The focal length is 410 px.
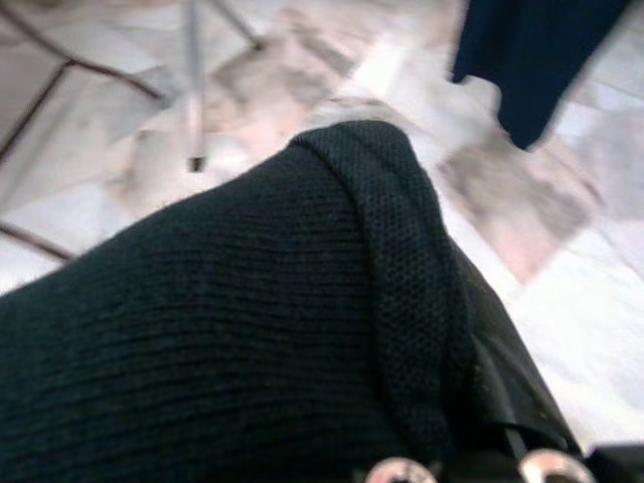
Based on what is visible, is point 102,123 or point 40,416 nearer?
point 40,416

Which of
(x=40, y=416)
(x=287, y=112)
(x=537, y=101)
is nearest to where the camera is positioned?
(x=40, y=416)

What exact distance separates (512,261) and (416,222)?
2.654 feet

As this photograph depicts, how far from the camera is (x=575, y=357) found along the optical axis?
70.3 centimetres

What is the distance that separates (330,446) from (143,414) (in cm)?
3.1

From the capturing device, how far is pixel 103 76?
1.011 m

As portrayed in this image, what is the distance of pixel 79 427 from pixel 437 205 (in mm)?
67

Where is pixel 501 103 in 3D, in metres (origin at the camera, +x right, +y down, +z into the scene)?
(0.330, -0.249, 0.760)

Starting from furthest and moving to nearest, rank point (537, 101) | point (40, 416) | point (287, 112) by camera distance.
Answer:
point (287, 112) > point (537, 101) > point (40, 416)

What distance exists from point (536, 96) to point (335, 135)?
2.417 feet

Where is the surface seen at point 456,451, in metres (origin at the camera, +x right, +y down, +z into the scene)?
(0.024, 0.039, 0.074)

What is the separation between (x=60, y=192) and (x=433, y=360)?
98.9 centimetres

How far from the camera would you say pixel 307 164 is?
0.233 ft

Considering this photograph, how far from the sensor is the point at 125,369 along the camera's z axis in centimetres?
6.7

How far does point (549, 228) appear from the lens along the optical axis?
0.822 metres

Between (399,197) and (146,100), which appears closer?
(399,197)

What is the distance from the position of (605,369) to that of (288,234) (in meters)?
0.826

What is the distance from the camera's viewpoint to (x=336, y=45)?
3.482 ft

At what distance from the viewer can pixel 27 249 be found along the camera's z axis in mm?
799

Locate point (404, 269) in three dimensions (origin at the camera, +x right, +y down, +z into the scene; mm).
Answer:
(12, 5, 60)

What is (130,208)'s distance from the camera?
2.765 ft

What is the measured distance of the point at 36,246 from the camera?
0.730 metres
